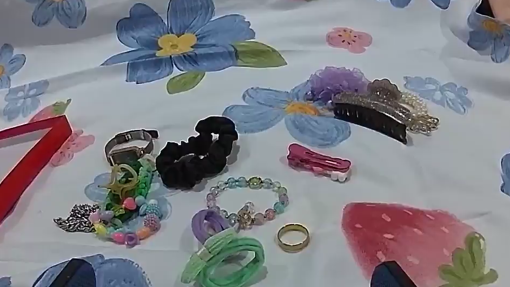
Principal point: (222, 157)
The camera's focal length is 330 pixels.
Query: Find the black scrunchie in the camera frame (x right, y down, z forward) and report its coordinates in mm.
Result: [-43, -2, 304]
